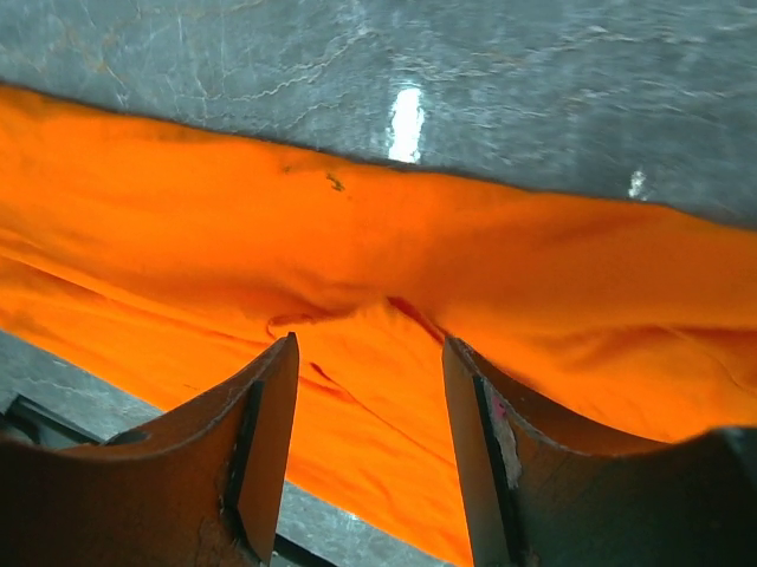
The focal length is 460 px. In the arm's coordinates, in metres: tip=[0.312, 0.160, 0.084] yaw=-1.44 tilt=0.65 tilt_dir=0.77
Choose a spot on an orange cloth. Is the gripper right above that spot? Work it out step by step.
Orange cloth: at (167, 248)
Where the gripper would land: (401, 317)
Error right in the picture ≈ -0.156 m
Error up in the picture ≈ -0.001 m
Picture right, in the arm's axes = (cos(yaw), sin(yaw)) = (cos(-1.44), sin(-1.44)) = (0.130, -0.991)
Picture up, in the arm's axes = (-sin(yaw), cos(yaw)) = (0.991, 0.130)
Move = error right * picture right + error up * picture up = -0.156 * (0.130, -0.991) + (-0.001) * (0.991, 0.130) = (-0.021, 0.154) m
New position = tip + move = (0.312, 0.160) + (-0.021, 0.154) = (0.291, 0.314) m
Length of the move = sqrt((-0.021)^2 + 0.154^2) = 0.155 m
Lined up (within 0.02 m)? 0.155 >= 0.02, so no
